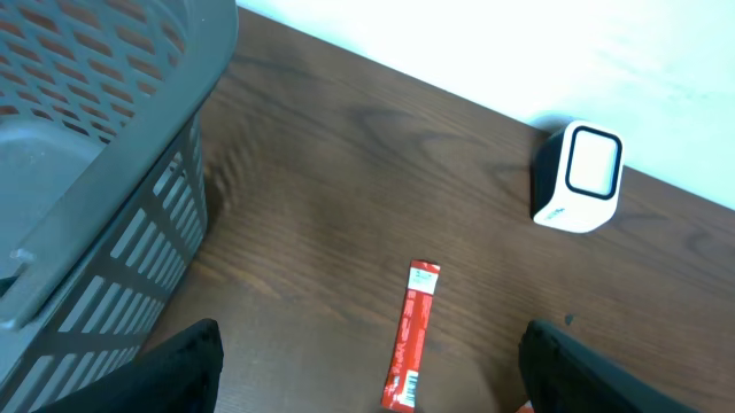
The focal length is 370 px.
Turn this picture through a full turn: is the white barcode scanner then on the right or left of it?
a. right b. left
a

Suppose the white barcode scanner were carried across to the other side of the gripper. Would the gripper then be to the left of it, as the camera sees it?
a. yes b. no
b

